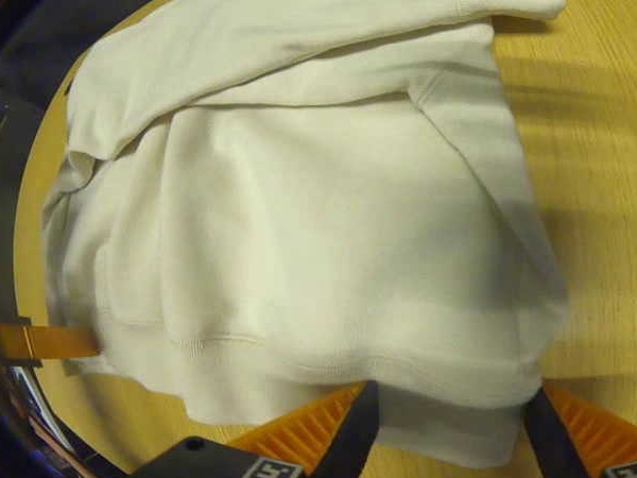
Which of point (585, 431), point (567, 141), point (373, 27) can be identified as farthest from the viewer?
point (373, 27)

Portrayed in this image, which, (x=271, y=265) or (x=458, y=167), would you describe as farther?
(x=271, y=265)

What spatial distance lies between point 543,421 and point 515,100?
0.549 ft

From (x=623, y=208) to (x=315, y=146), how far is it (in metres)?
0.15

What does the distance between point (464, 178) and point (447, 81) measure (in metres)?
0.06

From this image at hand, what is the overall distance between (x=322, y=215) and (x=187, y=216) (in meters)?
0.08

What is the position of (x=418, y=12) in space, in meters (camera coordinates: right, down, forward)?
(0.039, -0.144, 0.147)

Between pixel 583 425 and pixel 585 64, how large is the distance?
20.5cm

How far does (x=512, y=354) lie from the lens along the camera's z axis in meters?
0.11

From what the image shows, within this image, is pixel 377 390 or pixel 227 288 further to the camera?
pixel 227 288

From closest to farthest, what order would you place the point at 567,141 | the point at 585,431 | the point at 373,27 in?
the point at 585,431, the point at 567,141, the point at 373,27

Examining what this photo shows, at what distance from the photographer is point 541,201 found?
12.5cm

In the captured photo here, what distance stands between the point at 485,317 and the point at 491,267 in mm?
24

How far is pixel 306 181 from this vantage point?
0.16 meters

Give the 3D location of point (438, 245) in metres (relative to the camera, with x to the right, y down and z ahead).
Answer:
(0.049, 0.003, 0.132)

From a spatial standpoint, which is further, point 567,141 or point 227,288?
point 227,288

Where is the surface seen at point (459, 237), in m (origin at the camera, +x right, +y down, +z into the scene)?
(0.057, -0.001, 0.130)

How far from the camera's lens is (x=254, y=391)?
0.16 m

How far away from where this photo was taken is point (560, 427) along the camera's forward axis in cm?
7.6

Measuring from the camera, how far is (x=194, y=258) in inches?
6.77

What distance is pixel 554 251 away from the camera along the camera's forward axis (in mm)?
119

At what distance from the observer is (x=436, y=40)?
151 mm

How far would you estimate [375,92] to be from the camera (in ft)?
0.52
